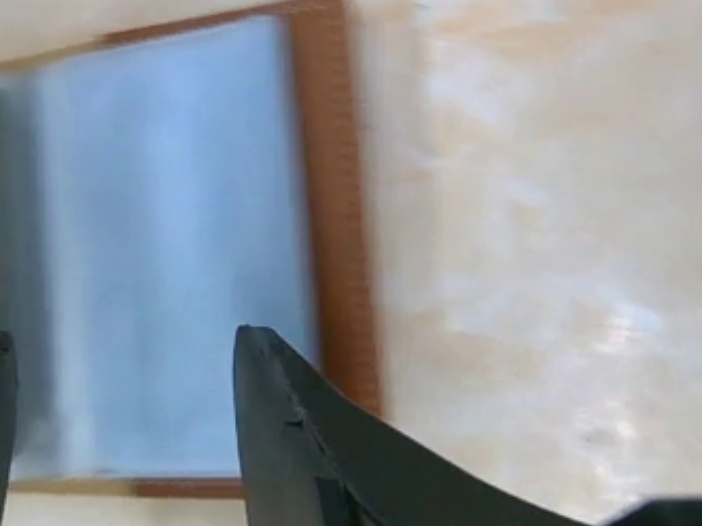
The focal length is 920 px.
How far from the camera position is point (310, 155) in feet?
0.654

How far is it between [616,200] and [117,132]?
0.107 metres

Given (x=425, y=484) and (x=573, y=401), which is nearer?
(x=425, y=484)

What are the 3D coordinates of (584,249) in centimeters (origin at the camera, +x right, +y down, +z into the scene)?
(4.7, -0.3, 20.8)

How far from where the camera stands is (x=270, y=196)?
19.2 centimetres

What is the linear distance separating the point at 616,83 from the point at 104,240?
0.115 m

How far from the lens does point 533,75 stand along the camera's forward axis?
21.0cm

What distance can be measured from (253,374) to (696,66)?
0.131m

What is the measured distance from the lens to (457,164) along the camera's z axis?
0.210 metres

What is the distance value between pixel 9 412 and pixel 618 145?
5.47 inches

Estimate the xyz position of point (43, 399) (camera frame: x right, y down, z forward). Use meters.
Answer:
(-0.069, 0.031, 0.198)

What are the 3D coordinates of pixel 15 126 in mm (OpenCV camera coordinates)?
(-77, -31, 199)

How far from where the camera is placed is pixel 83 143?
0.652 ft

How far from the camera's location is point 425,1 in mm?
212

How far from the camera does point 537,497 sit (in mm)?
206

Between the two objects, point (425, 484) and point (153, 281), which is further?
point (153, 281)

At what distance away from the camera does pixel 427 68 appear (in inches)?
8.31

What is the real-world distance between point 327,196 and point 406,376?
43 millimetres

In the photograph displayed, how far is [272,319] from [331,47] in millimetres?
64

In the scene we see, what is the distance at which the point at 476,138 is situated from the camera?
0.688 ft
